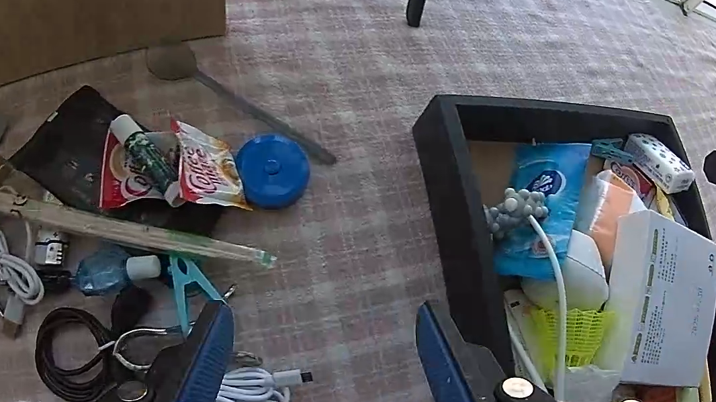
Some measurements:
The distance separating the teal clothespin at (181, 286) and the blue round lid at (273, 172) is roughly 86 millimetres.
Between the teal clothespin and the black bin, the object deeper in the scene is the black bin.
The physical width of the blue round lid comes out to 42 millimetres.
